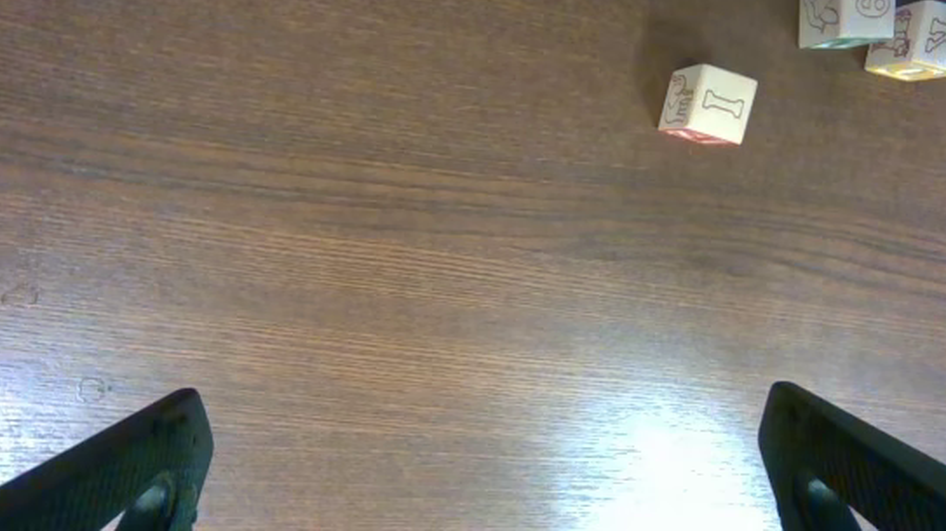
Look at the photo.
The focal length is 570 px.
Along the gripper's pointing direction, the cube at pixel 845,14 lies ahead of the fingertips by 0.211 meters.
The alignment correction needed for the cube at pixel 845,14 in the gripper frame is 0.170 meters right and 0.042 meters up.
